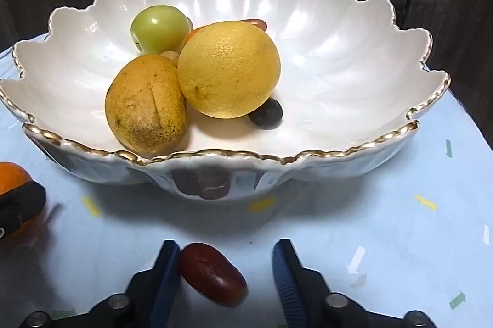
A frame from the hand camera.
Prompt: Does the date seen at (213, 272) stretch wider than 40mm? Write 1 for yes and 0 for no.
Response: 0

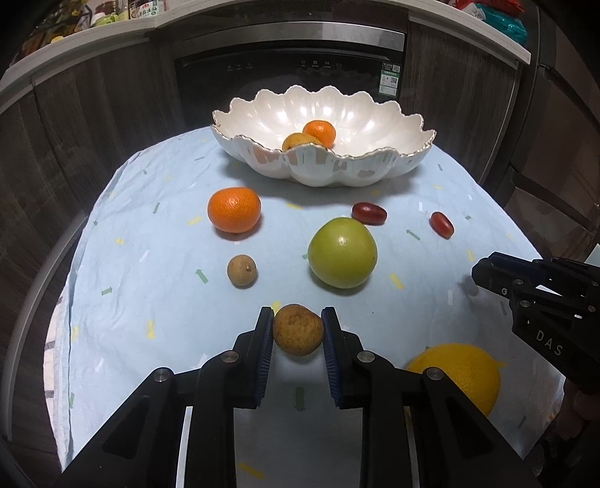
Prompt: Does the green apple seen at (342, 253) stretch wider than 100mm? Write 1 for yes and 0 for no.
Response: 0

